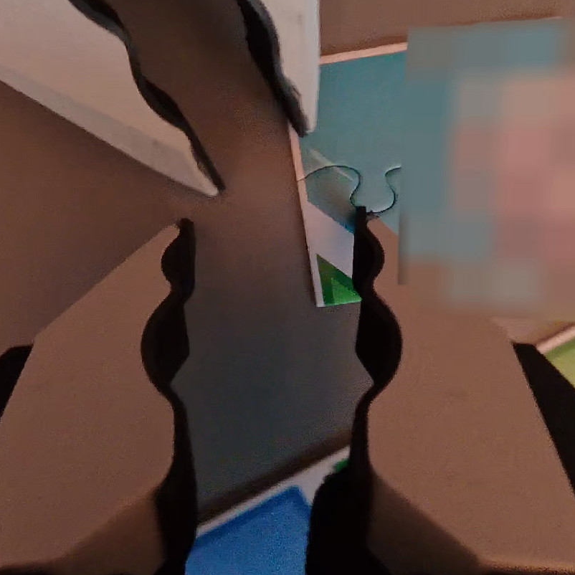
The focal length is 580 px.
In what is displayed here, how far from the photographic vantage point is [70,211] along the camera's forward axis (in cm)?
15.6

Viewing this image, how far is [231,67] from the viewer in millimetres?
157

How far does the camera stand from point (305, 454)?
0.155 meters

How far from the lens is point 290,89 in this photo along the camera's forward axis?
0.429 feet

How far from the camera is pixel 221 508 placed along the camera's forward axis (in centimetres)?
15.5

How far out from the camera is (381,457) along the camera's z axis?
0.075 metres

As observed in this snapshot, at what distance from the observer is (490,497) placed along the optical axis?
70mm

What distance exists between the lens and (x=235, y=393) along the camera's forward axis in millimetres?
155

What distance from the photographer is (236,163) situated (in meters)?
0.156
